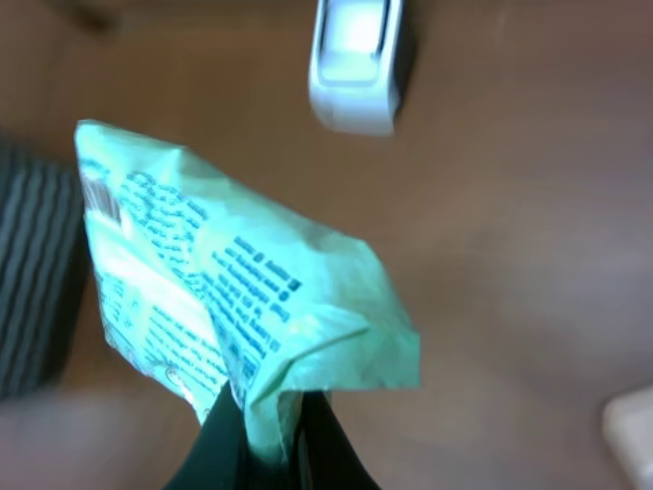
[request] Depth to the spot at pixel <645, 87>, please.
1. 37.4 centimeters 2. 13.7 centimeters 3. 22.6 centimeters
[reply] 1
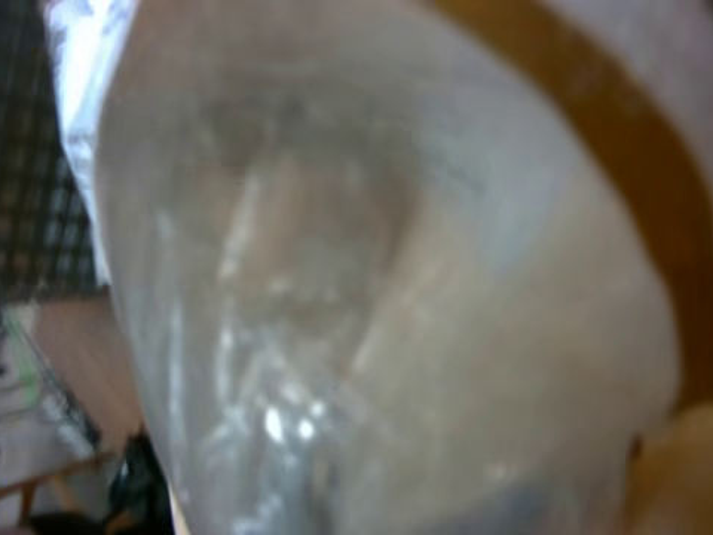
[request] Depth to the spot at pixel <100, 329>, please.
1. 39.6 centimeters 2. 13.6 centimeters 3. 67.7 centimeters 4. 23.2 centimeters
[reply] 3
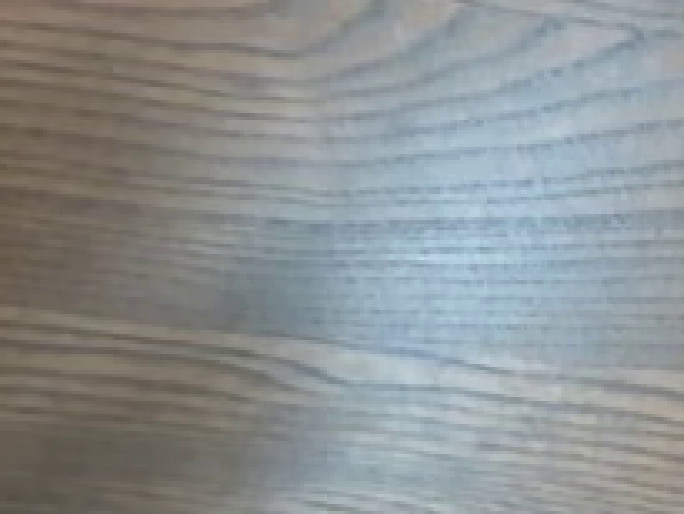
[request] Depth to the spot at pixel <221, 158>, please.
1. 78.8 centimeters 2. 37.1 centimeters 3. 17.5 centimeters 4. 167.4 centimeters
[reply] 2
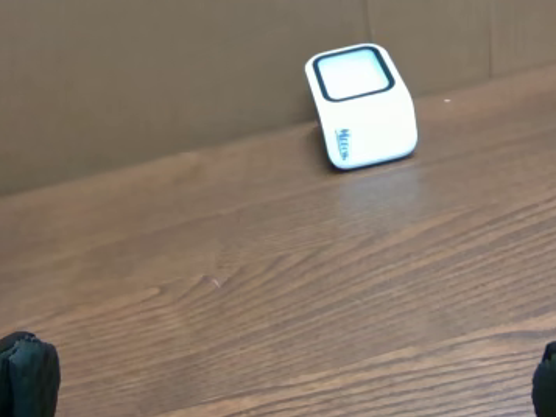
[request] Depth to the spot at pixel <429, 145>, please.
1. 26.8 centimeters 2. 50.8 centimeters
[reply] 2
